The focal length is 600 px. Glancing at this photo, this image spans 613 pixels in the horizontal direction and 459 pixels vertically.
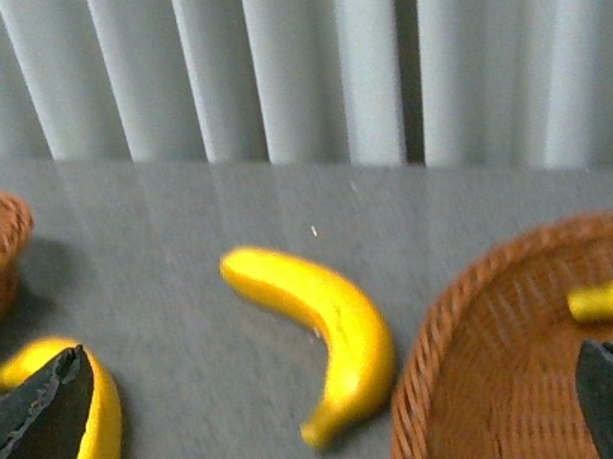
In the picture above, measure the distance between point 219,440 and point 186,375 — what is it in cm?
6.2

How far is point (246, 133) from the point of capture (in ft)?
2.28

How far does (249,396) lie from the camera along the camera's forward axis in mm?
367

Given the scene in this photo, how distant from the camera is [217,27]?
0.63 metres

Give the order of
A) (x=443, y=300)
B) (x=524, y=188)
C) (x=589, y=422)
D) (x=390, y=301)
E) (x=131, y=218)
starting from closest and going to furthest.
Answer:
1. (x=589, y=422)
2. (x=443, y=300)
3. (x=390, y=301)
4. (x=524, y=188)
5. (x=131, y=218)

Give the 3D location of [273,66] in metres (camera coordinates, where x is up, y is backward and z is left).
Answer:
(0.169, -0.619, 0.035)

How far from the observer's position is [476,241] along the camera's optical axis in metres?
0.47

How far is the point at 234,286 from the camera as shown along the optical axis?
467mm

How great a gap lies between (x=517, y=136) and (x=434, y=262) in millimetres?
217

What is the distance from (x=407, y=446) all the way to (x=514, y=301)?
13.5 centimetres

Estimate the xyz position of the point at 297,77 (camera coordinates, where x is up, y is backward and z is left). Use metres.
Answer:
(0.161, -0.633, 0.010)

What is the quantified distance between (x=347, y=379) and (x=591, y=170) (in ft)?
1.13

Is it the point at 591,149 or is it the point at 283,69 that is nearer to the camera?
the point at 591,149

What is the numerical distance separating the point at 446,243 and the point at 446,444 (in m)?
0.23

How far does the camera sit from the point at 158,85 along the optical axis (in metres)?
0.69

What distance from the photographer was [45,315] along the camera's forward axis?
0.47 meters

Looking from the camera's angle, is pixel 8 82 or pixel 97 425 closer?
pixel 97 425

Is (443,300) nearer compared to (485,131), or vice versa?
(443,300)

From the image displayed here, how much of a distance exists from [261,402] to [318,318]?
2.43 inches

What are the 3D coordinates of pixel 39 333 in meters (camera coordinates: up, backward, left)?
(-0.080, -0.450, 0.206)

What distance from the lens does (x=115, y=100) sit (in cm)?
71.9

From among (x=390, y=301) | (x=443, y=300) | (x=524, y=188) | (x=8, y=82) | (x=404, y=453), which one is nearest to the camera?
(x=404, y=453)

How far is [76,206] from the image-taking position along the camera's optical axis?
0.64m
